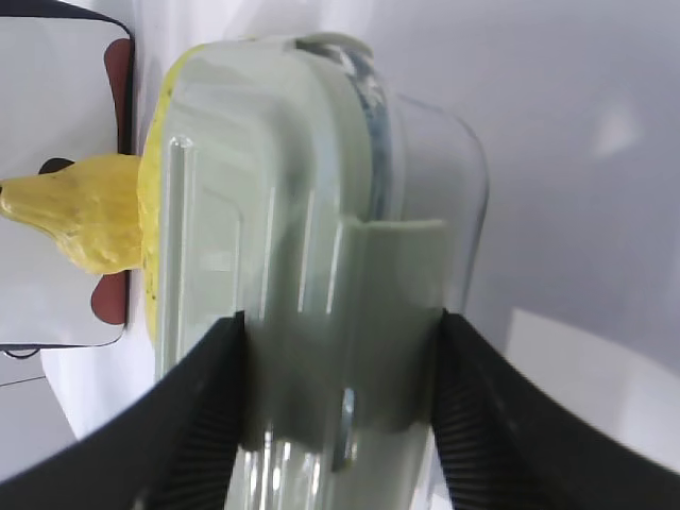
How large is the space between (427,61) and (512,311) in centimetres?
7.6

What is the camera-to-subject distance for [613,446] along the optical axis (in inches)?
2.73

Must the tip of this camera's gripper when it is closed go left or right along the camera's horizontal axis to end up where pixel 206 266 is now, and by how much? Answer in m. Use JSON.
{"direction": "left", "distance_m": 0.036}

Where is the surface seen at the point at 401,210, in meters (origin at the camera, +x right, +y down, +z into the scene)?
(0.012, -0.005, 0.103)

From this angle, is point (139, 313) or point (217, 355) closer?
point (217, 355)

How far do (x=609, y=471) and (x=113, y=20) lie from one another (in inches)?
15.08

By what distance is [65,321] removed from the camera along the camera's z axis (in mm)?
377

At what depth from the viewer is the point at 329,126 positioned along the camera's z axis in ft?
0.320

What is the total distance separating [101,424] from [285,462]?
474 millimetres

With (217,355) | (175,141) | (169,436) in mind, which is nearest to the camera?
(169,436)

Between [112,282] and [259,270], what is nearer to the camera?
[259,270]

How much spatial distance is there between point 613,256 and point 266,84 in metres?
0.085

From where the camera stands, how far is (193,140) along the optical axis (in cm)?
14.2

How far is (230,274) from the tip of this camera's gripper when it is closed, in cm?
3.3

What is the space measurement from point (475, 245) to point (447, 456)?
0.195 ft

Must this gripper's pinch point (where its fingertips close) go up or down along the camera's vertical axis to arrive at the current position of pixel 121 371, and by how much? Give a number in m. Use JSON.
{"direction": "down", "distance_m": 0.087}

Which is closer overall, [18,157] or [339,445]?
[339,445]

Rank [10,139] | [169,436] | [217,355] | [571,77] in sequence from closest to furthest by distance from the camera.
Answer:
[169,436], [217,355], [571,77], [10,139]

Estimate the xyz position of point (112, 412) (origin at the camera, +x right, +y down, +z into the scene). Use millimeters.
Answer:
(-206, 159, 471)

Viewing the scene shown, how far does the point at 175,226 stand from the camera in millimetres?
155

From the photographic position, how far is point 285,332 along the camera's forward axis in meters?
0.106

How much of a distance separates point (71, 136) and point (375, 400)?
31.4 centimetres

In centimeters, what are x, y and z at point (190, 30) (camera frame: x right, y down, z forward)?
(-8.3, -11.2, 28.7)

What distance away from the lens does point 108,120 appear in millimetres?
355

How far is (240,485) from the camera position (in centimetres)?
12.0

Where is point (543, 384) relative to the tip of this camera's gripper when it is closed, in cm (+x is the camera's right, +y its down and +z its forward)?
(5.2, 1.2, 1.0)

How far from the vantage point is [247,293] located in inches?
4.66
